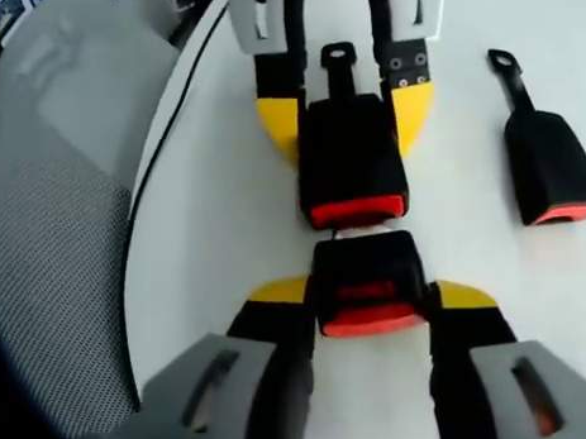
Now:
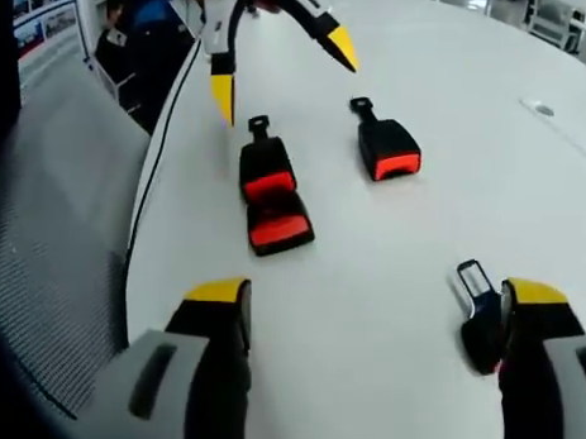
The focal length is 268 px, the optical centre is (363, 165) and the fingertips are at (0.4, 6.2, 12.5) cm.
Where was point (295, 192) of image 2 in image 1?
[407, 238]
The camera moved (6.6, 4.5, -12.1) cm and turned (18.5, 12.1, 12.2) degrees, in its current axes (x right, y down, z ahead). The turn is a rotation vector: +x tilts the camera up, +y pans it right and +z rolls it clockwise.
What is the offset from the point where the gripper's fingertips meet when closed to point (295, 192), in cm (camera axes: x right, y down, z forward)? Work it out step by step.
Same point in image 1: (407, 238)
Lens distortion: small
Without the rotation = (407, 238) rotated by (-18.5, -12.1, -12.2) degrees = (379, 334)
Parallax in y = 334 − 192 = 142 px
Pixels from centre = 334 − 165 = 169 px
Depth = (focal length × move down − pixels from centre × move ahead) / parallax = (268 × 4.5 − 169 × (-12.1)) / 142 = (1206 − (-2044.9)) / 142 = 3250.9 / 142 = 22.9 cm
Right of the camera ≈ -6.0 cm
Down from the camera ≈ 2.4 cm
Offset = (right, down, depth) − fingertips = (-6.0, 2.4, 22.9) − (0.4, 6.2, 12.5) = (-6.4, -3.8, 10.4) cm
If I closed now, would that point be between the fingertips? no
